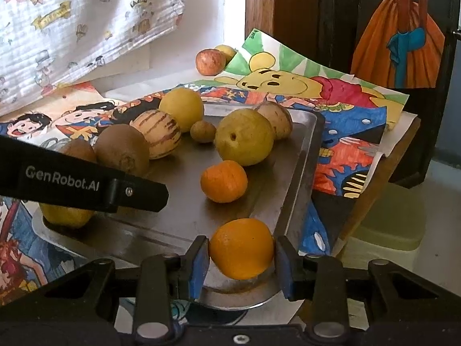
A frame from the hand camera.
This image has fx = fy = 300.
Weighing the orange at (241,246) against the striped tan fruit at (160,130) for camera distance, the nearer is the orange.
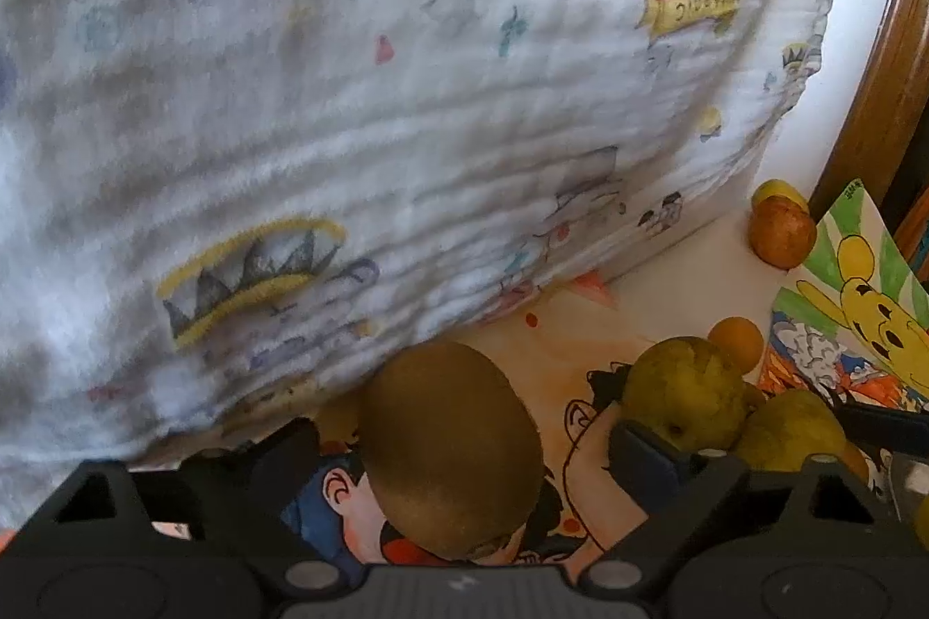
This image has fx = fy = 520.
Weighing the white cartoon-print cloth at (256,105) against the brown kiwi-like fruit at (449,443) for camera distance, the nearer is the white cartoon-print cloth.
